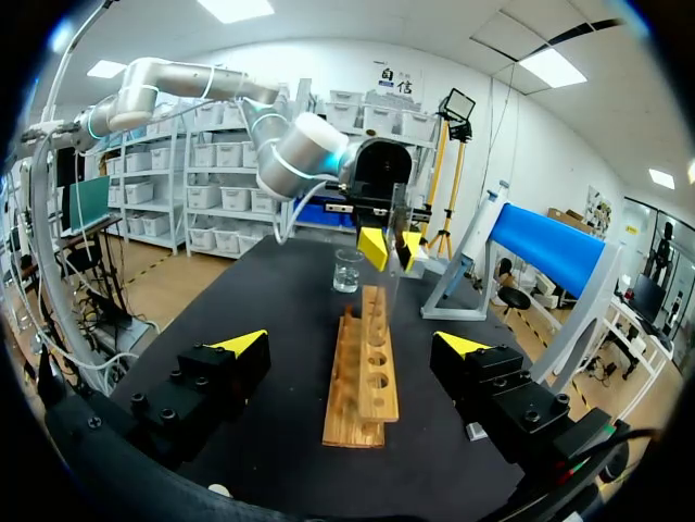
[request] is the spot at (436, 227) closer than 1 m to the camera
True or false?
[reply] false
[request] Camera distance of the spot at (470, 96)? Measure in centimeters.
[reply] The spot at (470, 96) sits about 189.9 cm away.
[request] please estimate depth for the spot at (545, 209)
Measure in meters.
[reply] About 2.316 m from the camera.
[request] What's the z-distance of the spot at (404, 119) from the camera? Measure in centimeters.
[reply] About 162.4 cm.
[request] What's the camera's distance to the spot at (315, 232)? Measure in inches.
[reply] Its depth is about 87.9 in.
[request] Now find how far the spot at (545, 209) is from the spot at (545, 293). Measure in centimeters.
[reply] Around 119.6 cm.
